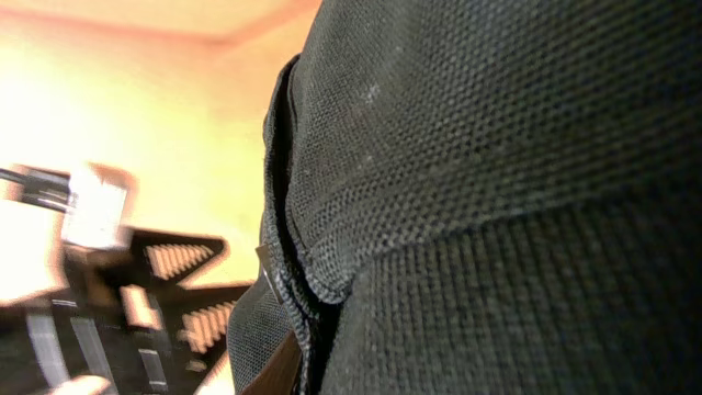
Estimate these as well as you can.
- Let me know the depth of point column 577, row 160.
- 4.6 cm
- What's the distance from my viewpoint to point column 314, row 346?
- 6.9 cm
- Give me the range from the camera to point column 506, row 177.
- 4.9 cm
